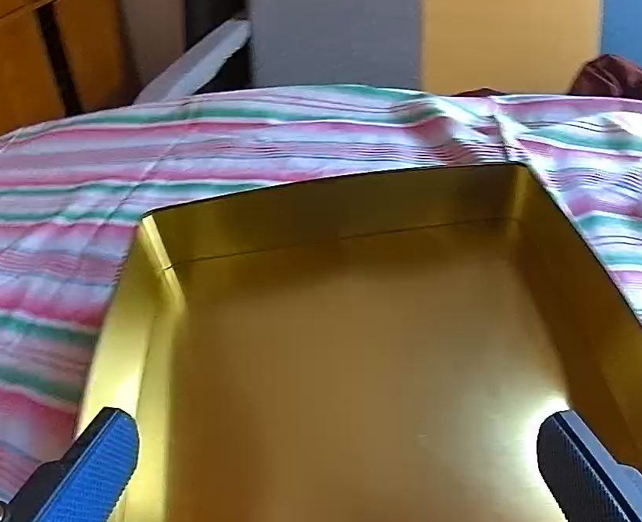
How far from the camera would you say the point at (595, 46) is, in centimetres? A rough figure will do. 81 cm
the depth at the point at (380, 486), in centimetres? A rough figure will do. 21 cm
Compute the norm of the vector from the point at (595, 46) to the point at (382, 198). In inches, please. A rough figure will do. 32 in
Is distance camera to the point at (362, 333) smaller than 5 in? no
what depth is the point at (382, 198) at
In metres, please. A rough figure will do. 0.33 m
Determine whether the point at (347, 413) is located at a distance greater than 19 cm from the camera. yes
